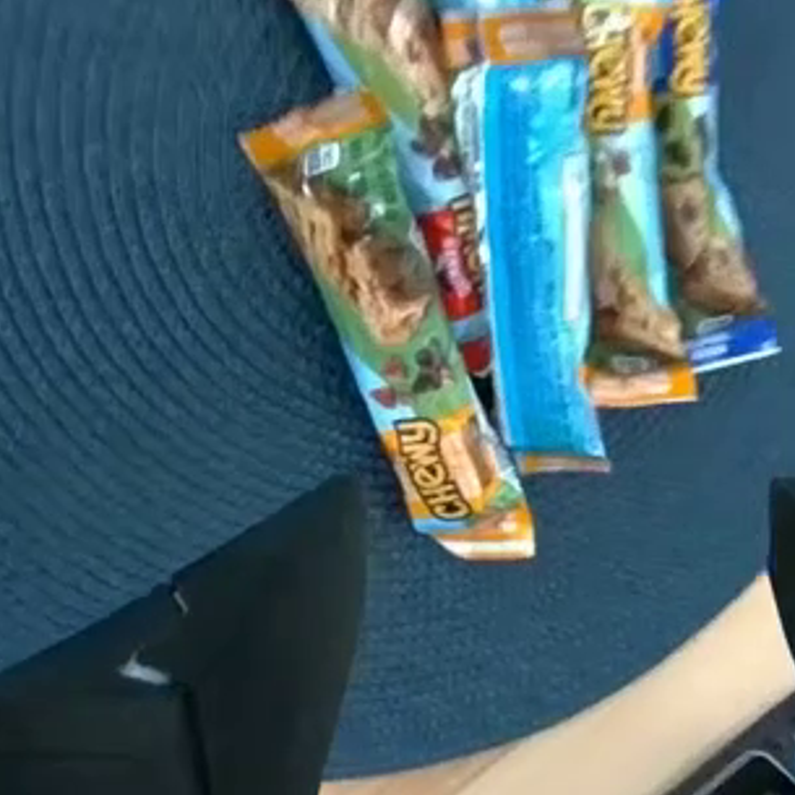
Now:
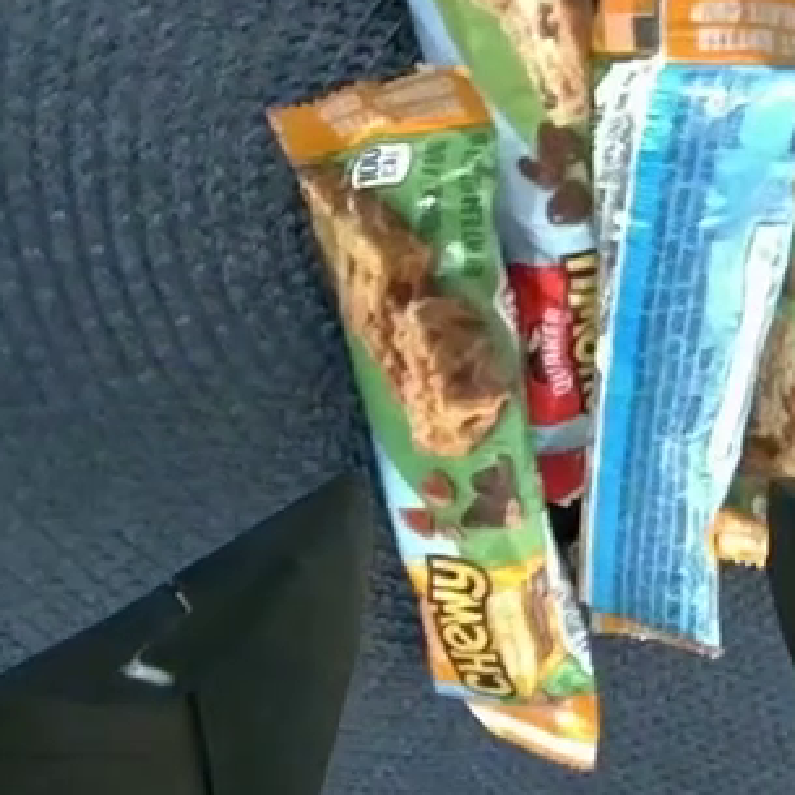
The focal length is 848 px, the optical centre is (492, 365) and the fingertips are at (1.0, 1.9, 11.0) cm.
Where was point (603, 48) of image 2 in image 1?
[450, 64]
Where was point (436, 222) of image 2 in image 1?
[364, 189]
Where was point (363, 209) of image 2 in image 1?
[314, 189]
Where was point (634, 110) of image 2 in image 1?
[476, 99]
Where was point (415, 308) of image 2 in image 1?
[359, 246]
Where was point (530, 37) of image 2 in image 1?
[403, 63]
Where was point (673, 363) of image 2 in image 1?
[529, 255]
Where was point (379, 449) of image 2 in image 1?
[348, 355]
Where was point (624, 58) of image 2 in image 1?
[464, 68]
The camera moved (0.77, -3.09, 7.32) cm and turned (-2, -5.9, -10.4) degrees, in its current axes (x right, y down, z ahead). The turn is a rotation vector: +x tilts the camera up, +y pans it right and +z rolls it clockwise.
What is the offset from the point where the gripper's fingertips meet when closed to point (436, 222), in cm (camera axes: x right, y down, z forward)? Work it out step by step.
In image 1: (364, 189)
Lens distortion: small
Without the rotation = (364, 189) rotated by (2, 5.9, 10.4) degrees = (488, 147)
Shift in y = 147 - 222 = -75 px
Pixels from centre = 147 - 365 = -218 px
Depth = (focal length * move down - pixels from centre * move ahead) / shift = (848 * (-3.09) - (-218) * 7.32) / (-75) = (-2620.32 - (-1595.76)) / (-75) = -1024.56 / (-75) = 13.7 cm
Right of the camera = (x - centre x) * depth / focal length = (436 - 492) * 13.7 / 848 = -0.9 cm
Down from the camera = (y - centre y) * depth / focal length = (222 - 365) * 13.7 / 848 = -2.3 cm
Offset = (right, down, depth) - fingertips = (-0.9, -2.3, 13.7) - (1.0, 1.9, 11.0) = (-1.9, -4.2, 2.7) cm
Would the fingertips close on that exact spot? no
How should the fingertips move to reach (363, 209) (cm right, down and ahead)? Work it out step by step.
In image 1: (314, 189)
Lens distortion: small
Without the rotation = (314, 189) rotated by (2, 5.9, 10.4) degrees = (439, 139)
Shift in x = 439 - 363 = 76 px
Pixels from centre = 439 - 492 = -53 px
Depth = (focal length * move right - pixels from centre * move ahead) / shift = (848 * 0.77 - (-53) * 7.32) / 76 = (652.96 - (-387.96)) / 76 = 1040.92 / 76 = 13.7 cm
Right of the camera = (x - centre x) * depth / focal length = (363 - 492) * 13.7 / 848 = -2.1 cm
Down from the camera = (y - centre y) * depth / focal length = (209 - 365) * 13.7 / 848 = -2.5 cm
Offset = (right, down, depth) - fingertips = (-2.1, -2.5, 13.7) - (1.0, 1.9, 11.0) = (-3.1, -4.4, 2.7) cm
Would the fingertips close on that exact spot? no
